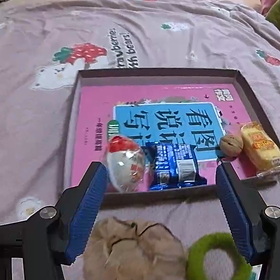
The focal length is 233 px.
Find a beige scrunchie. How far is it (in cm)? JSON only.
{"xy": [133, 254], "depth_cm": 17.9}
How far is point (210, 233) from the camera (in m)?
0.224
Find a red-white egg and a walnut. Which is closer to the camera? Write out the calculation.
Red-white egg: pixel (126, 162), depth ≈ 25.3 cm
Walnut: pixel (231, 145), depth ≈ 31.2 cm
Depths: 25.3 < 31.2
Closer: red-white egg
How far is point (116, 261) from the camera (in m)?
0.170
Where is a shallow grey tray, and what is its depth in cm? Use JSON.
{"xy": [160, 73], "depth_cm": 41.7}
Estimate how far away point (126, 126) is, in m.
0.348
